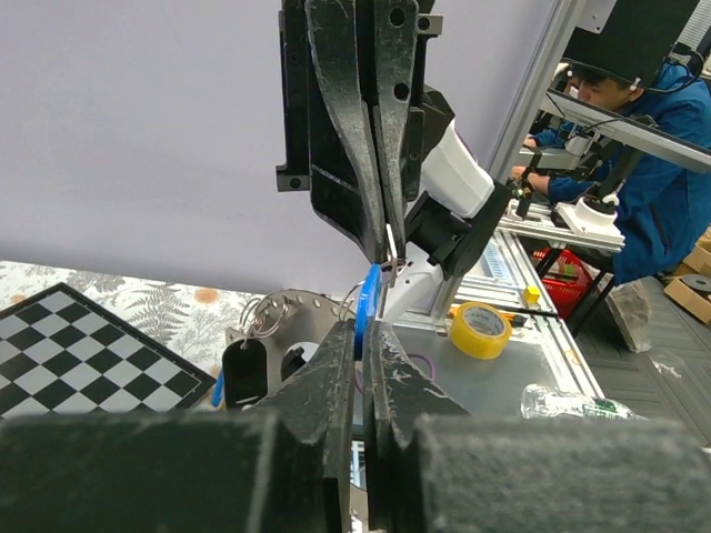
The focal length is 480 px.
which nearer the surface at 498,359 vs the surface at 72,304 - The surface at 72,304.
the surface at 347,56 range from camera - 21.3 centimeters.
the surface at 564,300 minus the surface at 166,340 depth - 147.4 centimeters.
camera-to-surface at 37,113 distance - 69.6 centimeters.
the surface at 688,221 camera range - 134.3 centimeters.
